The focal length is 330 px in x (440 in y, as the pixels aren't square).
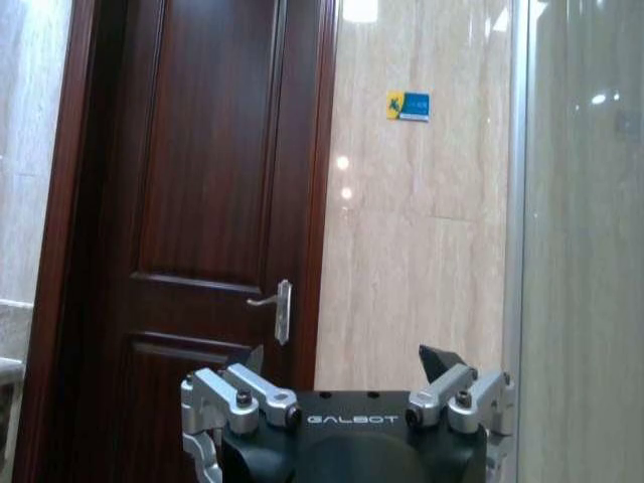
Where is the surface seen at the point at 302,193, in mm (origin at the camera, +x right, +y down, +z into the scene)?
(-68, -122, 996)

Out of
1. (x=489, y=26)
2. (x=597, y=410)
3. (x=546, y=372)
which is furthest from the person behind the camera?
(x=489, y=26)

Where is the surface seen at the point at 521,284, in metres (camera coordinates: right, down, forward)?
(0.504, 0.071, 0.833)

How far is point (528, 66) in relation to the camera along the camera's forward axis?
873 mm

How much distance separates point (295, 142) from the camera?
3.310 feet

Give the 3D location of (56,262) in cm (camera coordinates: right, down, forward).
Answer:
(-75.3, 3.2, 91.6)

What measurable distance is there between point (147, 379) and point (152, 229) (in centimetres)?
34.3

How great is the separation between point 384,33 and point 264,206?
509 millimetres

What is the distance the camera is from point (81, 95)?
94.8cm

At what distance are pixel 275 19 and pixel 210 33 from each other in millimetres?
215

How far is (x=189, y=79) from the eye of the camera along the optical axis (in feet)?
3.47

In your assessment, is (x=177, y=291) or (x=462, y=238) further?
(x=177, y=291)

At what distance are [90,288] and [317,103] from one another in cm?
80.8

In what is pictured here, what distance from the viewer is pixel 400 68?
0.90 meters

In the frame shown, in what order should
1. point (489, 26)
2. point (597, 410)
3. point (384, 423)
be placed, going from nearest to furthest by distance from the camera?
point (384, 423), point (597, 410), point (489, 26)

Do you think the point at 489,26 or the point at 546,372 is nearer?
the point at 546,372

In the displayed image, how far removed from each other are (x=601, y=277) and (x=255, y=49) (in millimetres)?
1011

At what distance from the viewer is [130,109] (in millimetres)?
1058

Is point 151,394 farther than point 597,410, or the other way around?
point 151,394

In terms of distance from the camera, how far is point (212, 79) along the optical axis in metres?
1.05

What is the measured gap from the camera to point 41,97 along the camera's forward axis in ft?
3.22

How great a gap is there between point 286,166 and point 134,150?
0.49 metres

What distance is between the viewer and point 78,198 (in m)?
0.95
